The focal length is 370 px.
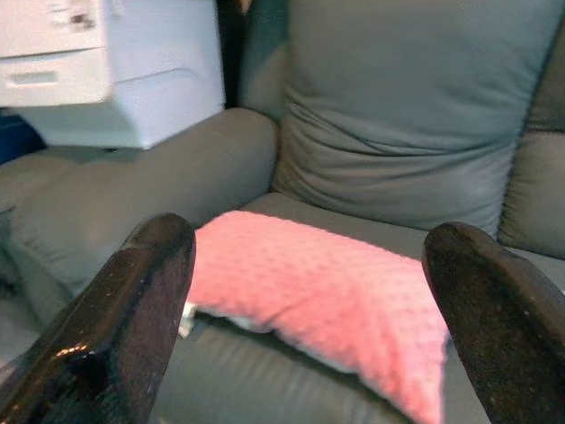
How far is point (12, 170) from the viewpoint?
759 millimetres

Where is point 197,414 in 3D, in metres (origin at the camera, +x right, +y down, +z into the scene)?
(-0.119, 0.284, 0.515)

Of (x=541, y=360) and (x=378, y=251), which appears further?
(x=378, y=251)

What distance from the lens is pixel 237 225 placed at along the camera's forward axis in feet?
2.040

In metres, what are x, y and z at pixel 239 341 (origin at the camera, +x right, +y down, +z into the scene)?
(-0.060, 0.184, 0.521)

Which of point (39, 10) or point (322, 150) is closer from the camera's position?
point (39, 10)

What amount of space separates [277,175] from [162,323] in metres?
0.854

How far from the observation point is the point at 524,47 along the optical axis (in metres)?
0.648

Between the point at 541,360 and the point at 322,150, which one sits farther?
the point at 322,150

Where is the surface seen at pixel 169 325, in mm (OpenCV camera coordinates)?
(-25, 25, 82)

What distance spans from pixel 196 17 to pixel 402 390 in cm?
82.8

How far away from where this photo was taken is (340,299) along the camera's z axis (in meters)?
0.464

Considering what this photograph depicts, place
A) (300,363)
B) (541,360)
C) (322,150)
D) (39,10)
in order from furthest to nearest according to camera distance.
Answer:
(322,150) → (39,10) → (300,363) → (541,360)

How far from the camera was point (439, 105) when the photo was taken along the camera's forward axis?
2.322 feet

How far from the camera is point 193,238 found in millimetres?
103

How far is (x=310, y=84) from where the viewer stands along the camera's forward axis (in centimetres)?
80.8

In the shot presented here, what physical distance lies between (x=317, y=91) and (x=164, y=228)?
2.527 ft

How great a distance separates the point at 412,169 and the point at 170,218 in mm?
735

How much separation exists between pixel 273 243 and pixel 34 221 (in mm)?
402

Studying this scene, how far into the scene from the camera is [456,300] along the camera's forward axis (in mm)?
85

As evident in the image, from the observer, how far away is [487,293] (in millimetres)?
73

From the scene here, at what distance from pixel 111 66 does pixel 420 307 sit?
617 millimetres

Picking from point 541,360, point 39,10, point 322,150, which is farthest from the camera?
point 322,150
